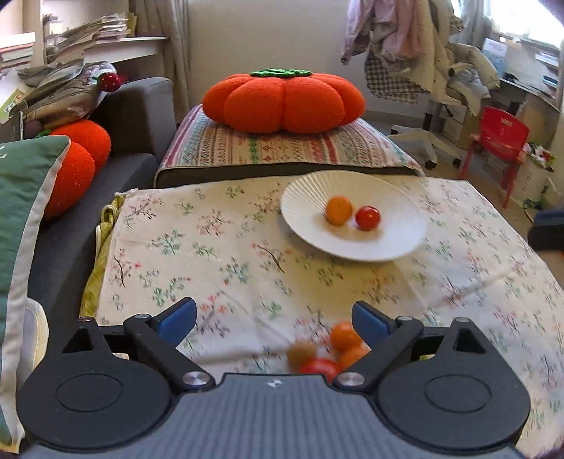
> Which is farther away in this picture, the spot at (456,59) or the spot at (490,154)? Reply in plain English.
Between the spot at (456,59) and the spot at (490,154), the greater distance from the camera belongs to the spot at (490,154).
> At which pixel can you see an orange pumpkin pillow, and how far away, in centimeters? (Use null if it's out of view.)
(284,102), 43.7 cm
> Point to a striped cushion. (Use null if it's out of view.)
(282,148)
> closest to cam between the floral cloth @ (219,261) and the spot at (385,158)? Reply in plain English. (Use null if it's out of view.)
The nearer to the camera, of the floral cloth @ (219,261) and the spot at (385,158), is the floral cloth @ (219,261).
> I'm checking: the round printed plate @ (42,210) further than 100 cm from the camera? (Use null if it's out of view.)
null
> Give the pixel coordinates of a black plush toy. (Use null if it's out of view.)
null
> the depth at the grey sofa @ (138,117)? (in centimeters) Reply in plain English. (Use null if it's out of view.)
The image puts the grey sofa @ (138,117) at a depth of 49.3 cm.
